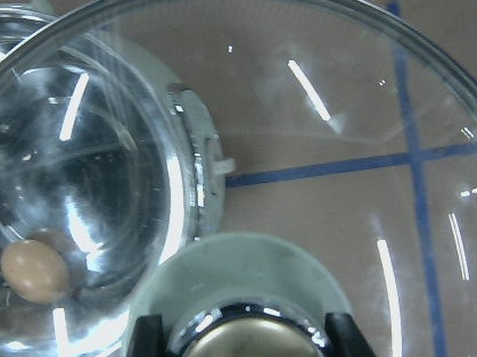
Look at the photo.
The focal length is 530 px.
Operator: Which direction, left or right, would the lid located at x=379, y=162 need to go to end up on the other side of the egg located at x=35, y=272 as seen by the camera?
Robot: Left
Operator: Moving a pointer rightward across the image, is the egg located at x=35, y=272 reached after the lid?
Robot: No
